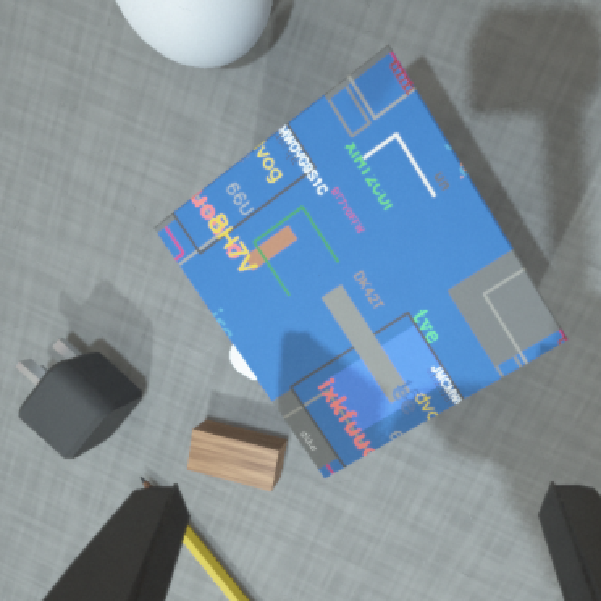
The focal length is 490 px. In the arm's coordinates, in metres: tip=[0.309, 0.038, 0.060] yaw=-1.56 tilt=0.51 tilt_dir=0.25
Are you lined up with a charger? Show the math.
Charger: at (76, 399)
Going straight down, the gripper lands at: (391, 400)
Offset right in the picture ≈ -0.161 m
Offset up in the picture ≈ -0.017 m
Picture right, in the arm's axes = (cos(yaw), sin(yaw)) = (cos(-1.56), sin(-1.56)) = (0.011, -1.000)
Picture up, in the arm's axes = (-sin(yaw), cos(yaw)) = (1.000, 0.011)
Move = offset right × picture right + offset up × picture up = -0.161 × (0.011, -1.000) + (-0.017) × (1.000, 0.011) = (-0.019, 0.161) m
New position = tip + move = (0.309, 0.038) + (-0.019, 0.161) = (0.290, 0.199) m
Length of the move = √((-0.019)² + 0.161²) = 0.162 m
Lined up (within 0.02 m)? 0.162 ≥ 0.02, so no
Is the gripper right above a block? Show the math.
Block: at (236, 454)
Going straight down, the gripper lands at: (391, 400)
Offset right in the picture ≈ -0.089 m
Offset up in the picture ≈ -0.052 m
Picture right, in the arm's axes = (cos(yaw), sin(yaw)) = (cos(-1.56), sin(-1.56)) = (0.011, -1.000)
Picture up, in the arm's axes = (-sin(yaw), cos(yaw)) = (1.000, 0.011)
Move = offset right × picture right + offset up × picture up = -0.089 × (0.011, -1.000) + (-0.052) × (1.000, 0.011) = (-0.053, 0.088) m
New position = tip + move = (0.309, 0.038) + (-0.053, 0.088) = (0.256, 0.126) m
Length of the move = √((-0.053)² + 0.088²) = 0.103 m
Lined up (within 0.02 m)? 0.103 ≥ 0.02, so no
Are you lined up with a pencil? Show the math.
Pencil: at (228, 587)
Going straight down, the gripper lands at: (391, 400)
Offset right in the picture ≈ -0.102 m
Offset up in the picture ≈ -0.140 m
Picture right, in the arm's axes = (cos(yaw), sin(yaw)) = (cos(-1.56), sin(-1.56)) = (0.011, -1.000)
Picture up, in the arm's axes = (-sin(yaw), cos(yaw)) = (1.000, 0.011)
Move = offset right × picture right + offset up × picture up = -0.102 × (0.011, -1.000) + (-0.140) × (1.000, 0.011) = (-0.141, 0.100) m
New position = tip + move = (0.309, 0.038) + (-0.141, 0.100) = (0.168, 0.138) m
Length of the move = √((-0.141)² + 0.100²) = 0.173 m
Lined up (within 0.02 m)? 0.173 ≥ 0.02, so no
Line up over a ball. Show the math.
Ball: at (196, 8)
Going straight down, the gripper lands at: (391, 400)
Offset right in the picture ≈ -0.077 m
Offset up in the picture ≈ 0.146 m
Picture right, in the arm's axes = (cos(yaw), sin(yaw)) = (cos(-1.56), sin(-1.56)) = (0.011, -1.000)
Picture up, in the arm's axes = (-sin(yaw), cos(yaw)) = (1.000, 0.011)
Move = offset right × picture right + offset up × picture up = -0.077 × (0.011, -1.000) + 0.146 × (1.000, 0.011) = (0.145, 0.079) m
New position = tip + move = (0.309, 0.038) + (0.145, 0.079) = (0.454, 0.117) m
Length of the move = √(0.145² + 0.079²) = 0.165 m
Lined up before the move (within 0.02 m)? 0.165 ≥ 0.02, so no
